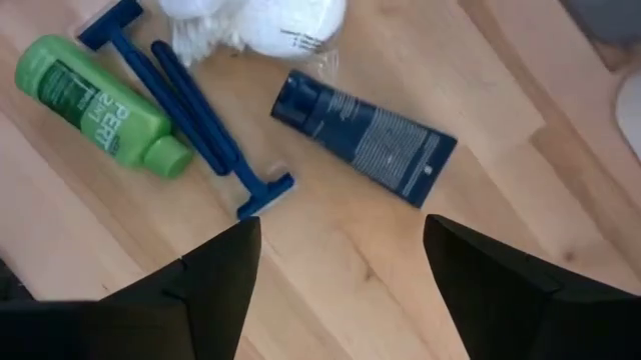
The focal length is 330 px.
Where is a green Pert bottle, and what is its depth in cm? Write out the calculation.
Location: (61, 78)
Opposite edges: (85, 135), (123, 85)
Apparent size = sqrt((123 - 85)**2 + (135 - 85)**2) = 63 px
Physical size ~ 3.4 cm
Distance = focal length * physical size / apparent size = 330 * 3.4 / 63 = 17.8 cm
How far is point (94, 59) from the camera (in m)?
0.195
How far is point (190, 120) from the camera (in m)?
0.190
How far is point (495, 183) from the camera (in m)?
0.191
